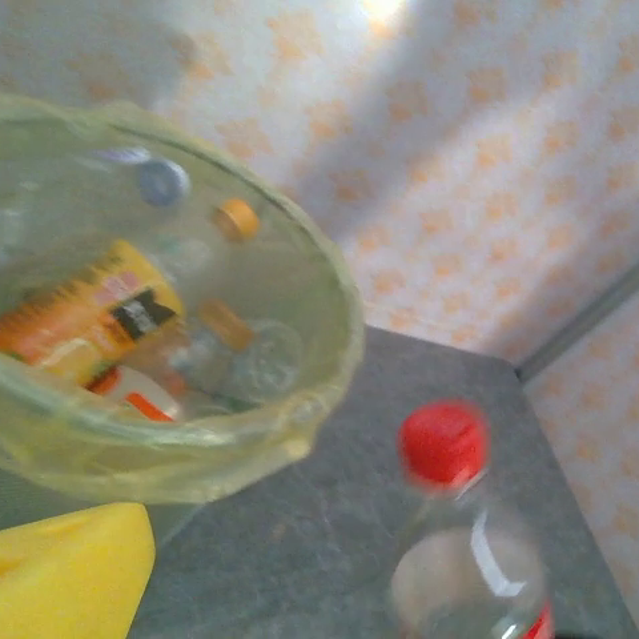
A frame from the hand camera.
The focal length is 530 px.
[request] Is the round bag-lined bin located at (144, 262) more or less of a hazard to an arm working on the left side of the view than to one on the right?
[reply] more
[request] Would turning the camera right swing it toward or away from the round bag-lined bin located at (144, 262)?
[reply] away from
